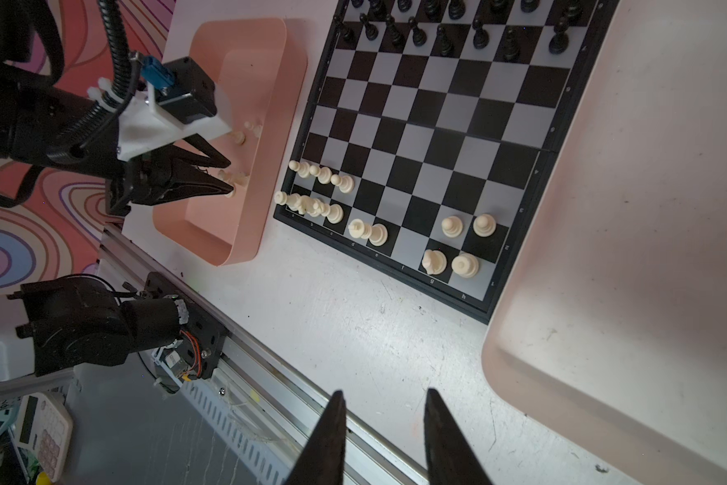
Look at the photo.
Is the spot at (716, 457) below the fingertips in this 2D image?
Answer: yes
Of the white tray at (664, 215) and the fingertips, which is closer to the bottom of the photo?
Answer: the fingertips
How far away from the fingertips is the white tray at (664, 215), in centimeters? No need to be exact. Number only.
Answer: 21
